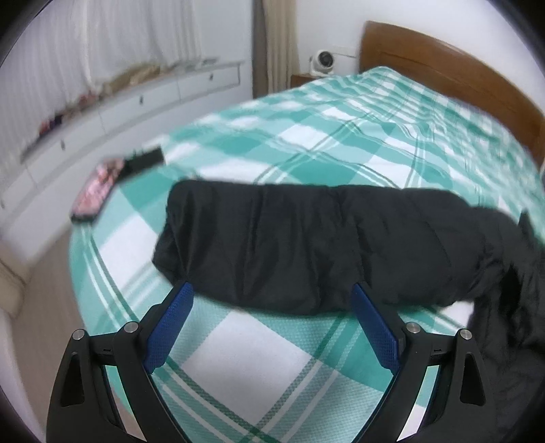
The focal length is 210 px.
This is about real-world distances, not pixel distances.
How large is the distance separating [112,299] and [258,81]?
2001 mm

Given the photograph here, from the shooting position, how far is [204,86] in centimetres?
131.4

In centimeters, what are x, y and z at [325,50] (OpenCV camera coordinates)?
(45.7, -146.5, 125.7)

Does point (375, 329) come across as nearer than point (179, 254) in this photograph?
Yes

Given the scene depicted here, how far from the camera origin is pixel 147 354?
5.7cm

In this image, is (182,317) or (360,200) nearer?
(182,317)

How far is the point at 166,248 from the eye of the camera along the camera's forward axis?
16.1cm

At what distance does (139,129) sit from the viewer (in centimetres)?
113.3

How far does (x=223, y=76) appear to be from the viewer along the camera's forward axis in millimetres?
1374

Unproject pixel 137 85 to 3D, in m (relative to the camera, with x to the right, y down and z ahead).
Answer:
(-0.883, -0.931, 0.937)

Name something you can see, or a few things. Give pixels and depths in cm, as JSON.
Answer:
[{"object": "black mount", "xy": [144, 162], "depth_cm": 31.3}]

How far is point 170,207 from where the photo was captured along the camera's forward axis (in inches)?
6.85

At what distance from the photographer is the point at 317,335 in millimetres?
144

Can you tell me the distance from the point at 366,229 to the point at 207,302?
0.509 feet

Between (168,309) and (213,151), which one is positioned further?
(213,151)

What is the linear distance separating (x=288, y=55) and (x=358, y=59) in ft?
2.083

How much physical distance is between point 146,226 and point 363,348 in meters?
0.252

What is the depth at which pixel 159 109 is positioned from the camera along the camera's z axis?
1.164m
